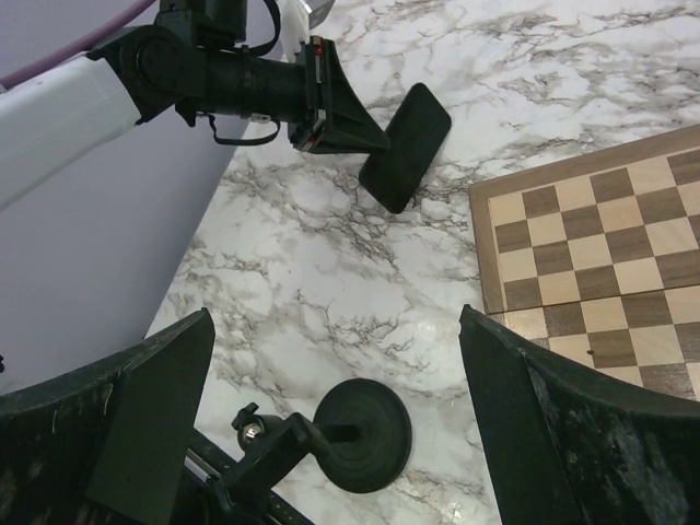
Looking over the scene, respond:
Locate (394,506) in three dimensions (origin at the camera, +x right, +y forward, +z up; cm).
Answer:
(4.0, 41.2, -23.4)

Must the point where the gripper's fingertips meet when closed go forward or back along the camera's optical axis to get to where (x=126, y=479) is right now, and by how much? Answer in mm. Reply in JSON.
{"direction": "back", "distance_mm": 55}

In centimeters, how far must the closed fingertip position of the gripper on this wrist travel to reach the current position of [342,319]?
36.2

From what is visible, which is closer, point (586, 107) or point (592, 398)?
point (592, 398)

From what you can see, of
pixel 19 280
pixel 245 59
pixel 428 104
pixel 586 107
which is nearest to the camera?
pixel 245 59

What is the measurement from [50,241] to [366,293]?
431mm

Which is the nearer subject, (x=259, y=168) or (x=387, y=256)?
(x=387, y=256)

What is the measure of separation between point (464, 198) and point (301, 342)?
257 mm

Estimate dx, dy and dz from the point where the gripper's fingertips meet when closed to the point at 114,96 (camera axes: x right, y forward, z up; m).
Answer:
(-0.167, 0.158, 0.141)

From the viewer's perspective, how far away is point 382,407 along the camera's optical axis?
435mm

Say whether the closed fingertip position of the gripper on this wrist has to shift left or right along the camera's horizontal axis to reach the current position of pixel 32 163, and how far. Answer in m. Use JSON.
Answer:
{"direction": "left", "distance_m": 0.206}

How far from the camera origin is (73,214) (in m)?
0.583

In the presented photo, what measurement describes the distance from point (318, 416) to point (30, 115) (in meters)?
0.366

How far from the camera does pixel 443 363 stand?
43.5cm

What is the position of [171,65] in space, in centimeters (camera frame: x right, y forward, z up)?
(-14.0, 32.8, 15.4)

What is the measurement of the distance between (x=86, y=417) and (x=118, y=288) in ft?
2.152

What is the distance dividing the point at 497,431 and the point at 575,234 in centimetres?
33.3

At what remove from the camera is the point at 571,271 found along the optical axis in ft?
1.251

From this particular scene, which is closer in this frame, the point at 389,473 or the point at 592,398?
the point at 592,398

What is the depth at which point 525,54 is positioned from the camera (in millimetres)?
509

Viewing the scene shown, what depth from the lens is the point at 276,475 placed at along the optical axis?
291 mm

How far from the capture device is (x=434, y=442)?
0.414m

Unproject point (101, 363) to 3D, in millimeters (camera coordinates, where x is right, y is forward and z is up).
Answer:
(-59, 100, -23)

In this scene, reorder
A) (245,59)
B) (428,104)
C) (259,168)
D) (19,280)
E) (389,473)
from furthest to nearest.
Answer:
(259,168) → (19,280) → (428,104) → (389,473) → (245,59)

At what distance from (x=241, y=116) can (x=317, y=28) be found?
1.345 feet

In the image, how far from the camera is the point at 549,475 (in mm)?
81

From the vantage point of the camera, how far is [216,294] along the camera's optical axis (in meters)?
0.625
